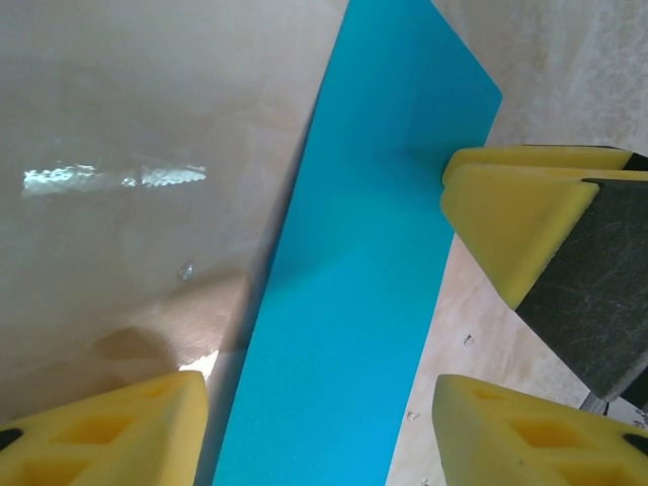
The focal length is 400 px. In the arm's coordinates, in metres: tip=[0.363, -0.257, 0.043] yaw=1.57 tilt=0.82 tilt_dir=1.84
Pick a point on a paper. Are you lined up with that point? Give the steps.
Paper: pixel (369, 253)
Where the gripper would land if lowered vertically: (253, 351)
Error right in the picture ≈ 0.048 m
Error up in the picture ≈ 0.019 m
Picture right, in the arm's axes = (cos(yaw), sin(yaw)) = (cos(1.57), sin(1.57)) = (0.001, 1.000)
Picture up, in the arm's axes = (-sin(yaw), cos(yaw)) = (-1.000, 0.001)
Move = error right × picture right + error up × picture up = 0.048 × (0.001, 1.000) + 0.019 × (-1.000, 0.001) = (-0.019, 0.048) m
New position = tip + move = (0.363, -0.257) + (-0.019, 0.048) = (0.344, -0.209) m
Distance to move = √((-0.019)² + 0.048²) = 0.052 m
Lined up (within 0.02 m)? 0.052 ≥ 0.02, so no
